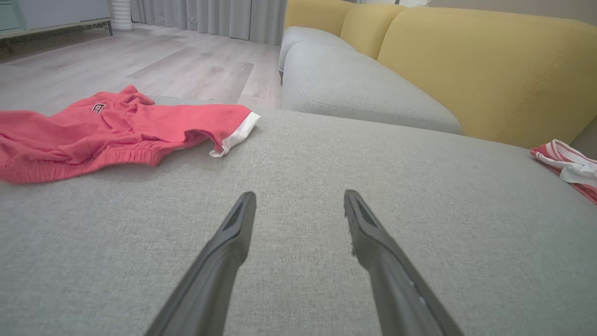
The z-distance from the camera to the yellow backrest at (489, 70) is 70.6 cm.
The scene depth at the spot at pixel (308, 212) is 22.7 cm.
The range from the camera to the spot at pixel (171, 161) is 25.5 cm.
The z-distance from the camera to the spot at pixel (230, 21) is 319.3 cm.
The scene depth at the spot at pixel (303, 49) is 121.3 cm.
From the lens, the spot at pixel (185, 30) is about 318.9 cm away.
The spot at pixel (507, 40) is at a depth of 65.8 cm.
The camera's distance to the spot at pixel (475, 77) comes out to 75.3 cm.
